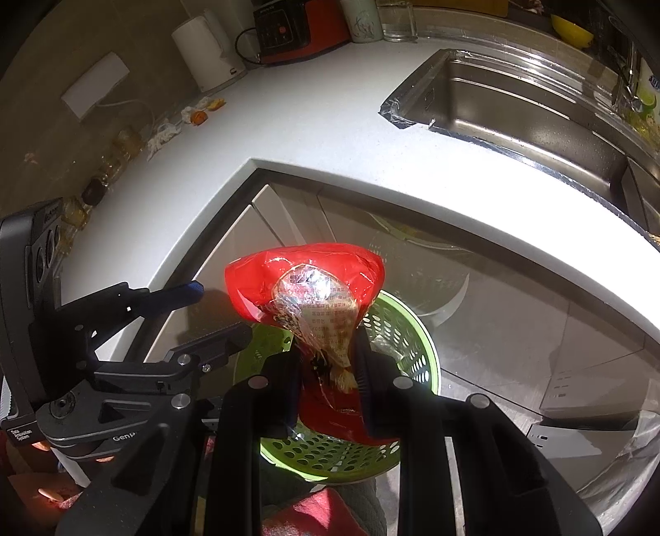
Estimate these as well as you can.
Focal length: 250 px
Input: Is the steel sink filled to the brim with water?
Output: No, it isn't.
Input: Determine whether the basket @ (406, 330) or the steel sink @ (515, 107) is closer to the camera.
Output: The basket.
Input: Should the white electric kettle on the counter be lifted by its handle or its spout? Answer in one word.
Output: Handle
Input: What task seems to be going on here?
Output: Putting a red package into a green basket, or taking it out
